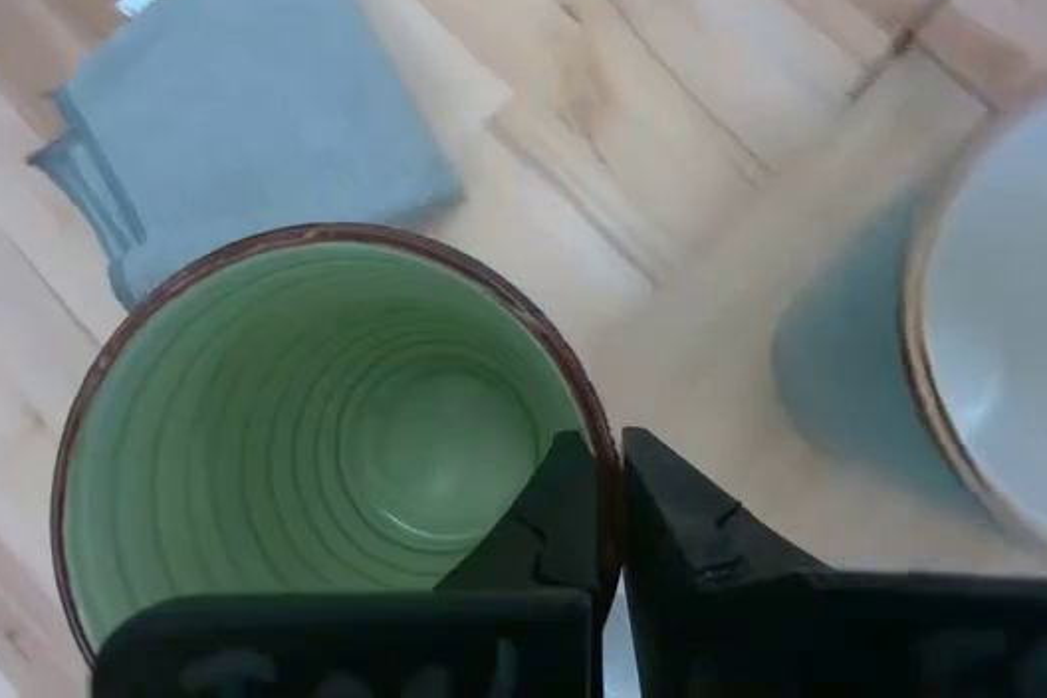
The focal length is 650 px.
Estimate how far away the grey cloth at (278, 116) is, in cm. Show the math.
True span ≈ 15.8 cm
Endpoints: (90, 220), (386, 57)
Apparent span = √((386 - 90)² + (220 - 57)²) = 338 px
Distance from the camera = focal length · true span / apparent span = 650 · 15.8 / 338 = 30.4 cm
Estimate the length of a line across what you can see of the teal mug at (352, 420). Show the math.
True span ≈ 8.0 cm
Endpoints: (58, 461), (591, 388)
Apparent span = √((591 - 58)² + (461 - 388)²) = 538 px
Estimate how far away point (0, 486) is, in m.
0.300
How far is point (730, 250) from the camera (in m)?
0.233
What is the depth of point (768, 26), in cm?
28.4
